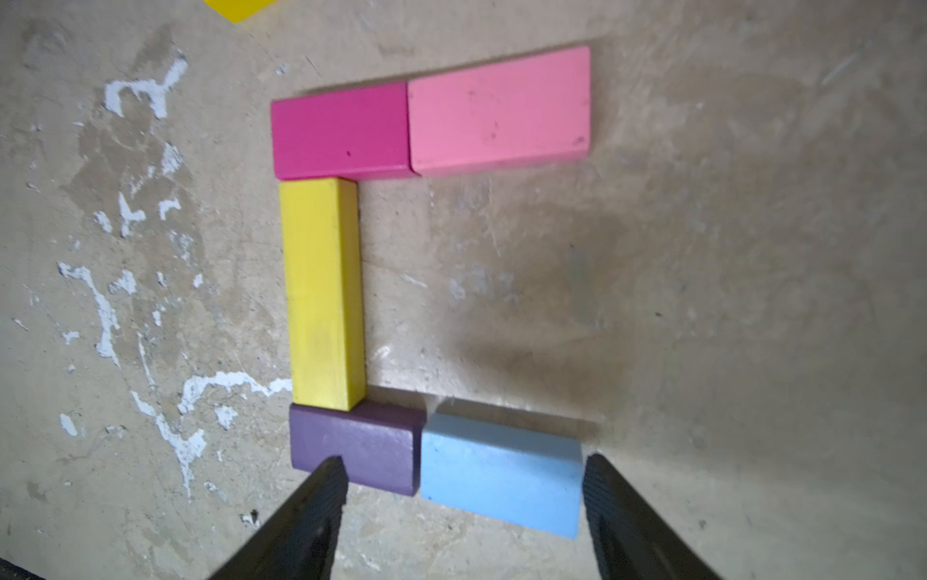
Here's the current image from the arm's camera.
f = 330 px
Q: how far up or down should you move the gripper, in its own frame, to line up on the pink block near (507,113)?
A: Up by 88 millimeters.
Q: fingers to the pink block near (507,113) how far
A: Around 105 millimeters.
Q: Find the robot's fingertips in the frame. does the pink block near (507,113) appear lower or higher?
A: Higher.
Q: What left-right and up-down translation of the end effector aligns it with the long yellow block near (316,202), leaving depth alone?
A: Left by 58 millimeters, up by 58 millimeters.
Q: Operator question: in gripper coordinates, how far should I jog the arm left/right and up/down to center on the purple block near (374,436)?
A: Left by 36 millimeters, down by 23 millimeters.
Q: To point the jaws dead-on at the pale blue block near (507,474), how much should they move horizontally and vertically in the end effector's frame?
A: Right by 17 millimeters, down by 24 millimeters.
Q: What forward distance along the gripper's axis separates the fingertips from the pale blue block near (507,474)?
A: Around 18 millimeters.
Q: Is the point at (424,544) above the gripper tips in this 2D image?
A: No.
